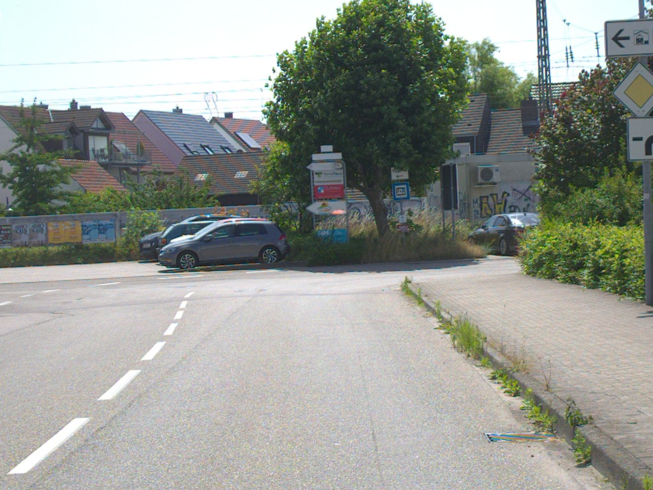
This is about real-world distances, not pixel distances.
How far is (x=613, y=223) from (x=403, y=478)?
22.7 m

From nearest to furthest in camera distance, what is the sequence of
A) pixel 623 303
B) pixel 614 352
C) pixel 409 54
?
pixel 614 352
pixel 623 303
pixel 409 54

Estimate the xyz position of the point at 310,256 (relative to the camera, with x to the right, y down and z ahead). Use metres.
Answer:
(-0.51, 0.38, 54.86)

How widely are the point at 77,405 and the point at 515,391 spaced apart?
3.83m

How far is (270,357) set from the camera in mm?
18947

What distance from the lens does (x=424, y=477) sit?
403 inches

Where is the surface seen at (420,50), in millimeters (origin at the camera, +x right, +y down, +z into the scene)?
(3106, -6349, 55628)

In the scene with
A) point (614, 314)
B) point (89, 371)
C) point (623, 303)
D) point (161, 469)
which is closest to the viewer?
point (161, 469)

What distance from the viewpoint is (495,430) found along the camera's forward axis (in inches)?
483

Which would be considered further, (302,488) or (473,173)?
(473,173)

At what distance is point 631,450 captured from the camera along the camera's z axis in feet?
33.0

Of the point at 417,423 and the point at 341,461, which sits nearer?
the point at 341,461

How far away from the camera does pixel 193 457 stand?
1111cm

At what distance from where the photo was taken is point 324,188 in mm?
57500

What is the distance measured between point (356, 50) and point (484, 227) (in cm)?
730

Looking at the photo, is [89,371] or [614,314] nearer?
[89,371]

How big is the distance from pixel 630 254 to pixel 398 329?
5444 millimetres

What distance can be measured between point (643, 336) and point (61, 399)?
21.0ft

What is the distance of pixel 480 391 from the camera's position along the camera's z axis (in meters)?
15.0

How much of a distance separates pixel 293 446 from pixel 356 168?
44341mm

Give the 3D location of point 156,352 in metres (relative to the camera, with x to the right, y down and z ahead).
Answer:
(-2.04, 1.29, 20.37)

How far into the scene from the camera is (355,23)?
5673 cm

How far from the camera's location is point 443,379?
52.6 feet
